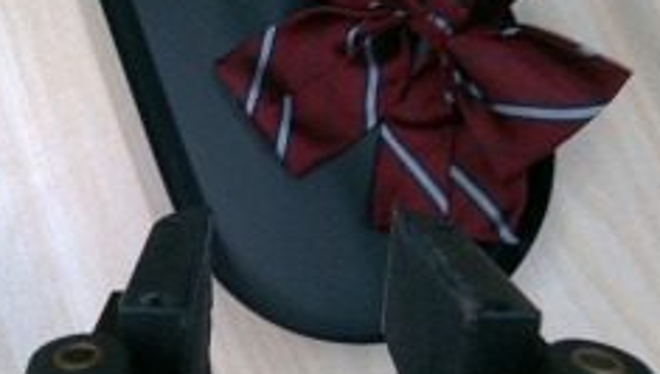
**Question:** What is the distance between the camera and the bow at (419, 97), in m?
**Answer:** approximately 0.261 meters

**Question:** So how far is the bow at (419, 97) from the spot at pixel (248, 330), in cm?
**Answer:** approximately 12.1 centimeters

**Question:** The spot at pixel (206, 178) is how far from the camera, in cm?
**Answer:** approximately 26.2 centimeters

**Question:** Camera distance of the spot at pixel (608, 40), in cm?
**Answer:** approximately 29.9 centimeters

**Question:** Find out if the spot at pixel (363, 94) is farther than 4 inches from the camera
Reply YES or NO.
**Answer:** YES

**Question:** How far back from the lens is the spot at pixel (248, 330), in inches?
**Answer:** approximately 10.1 inches

